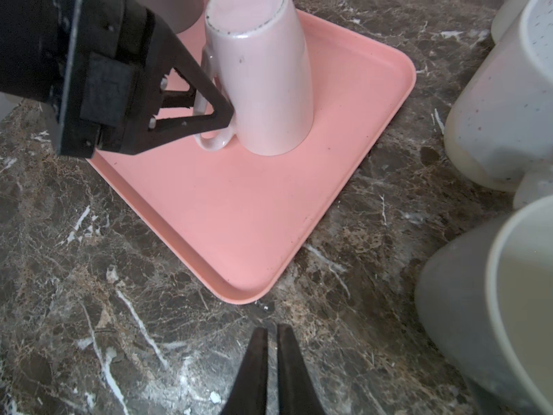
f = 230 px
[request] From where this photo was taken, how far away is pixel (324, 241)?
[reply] around 7.7 inches
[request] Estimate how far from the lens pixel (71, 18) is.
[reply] around 3.6 inches
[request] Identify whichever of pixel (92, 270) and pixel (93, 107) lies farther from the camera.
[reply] pixel (92, 270)
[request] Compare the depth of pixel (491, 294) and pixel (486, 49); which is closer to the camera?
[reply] pixel (491, 294)
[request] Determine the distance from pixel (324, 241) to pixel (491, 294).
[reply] around 4.7 inches
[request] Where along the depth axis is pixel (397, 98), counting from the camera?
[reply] around 8.7 inches
